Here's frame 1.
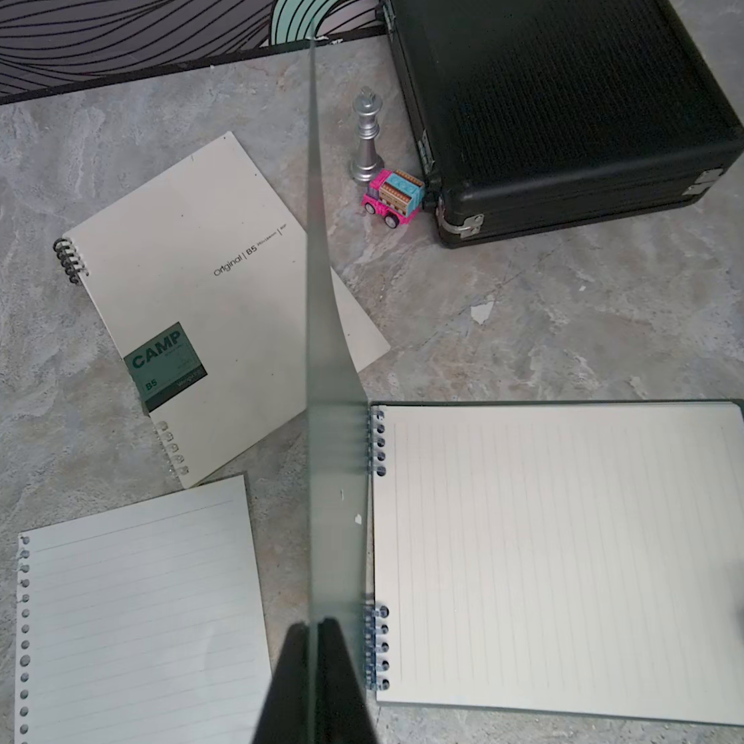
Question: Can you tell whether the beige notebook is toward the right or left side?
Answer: left

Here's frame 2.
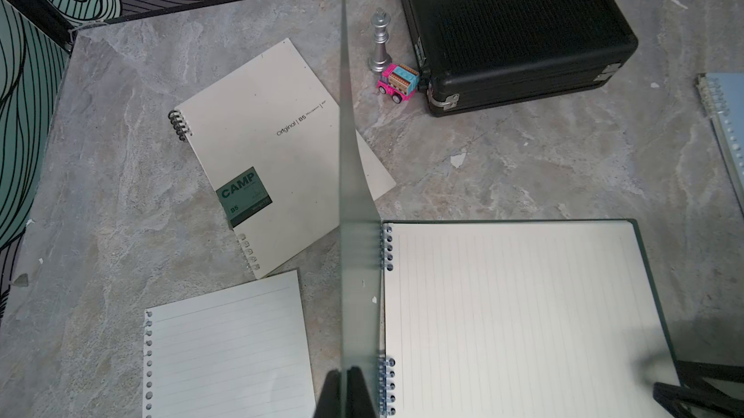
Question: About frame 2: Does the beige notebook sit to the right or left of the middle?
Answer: left

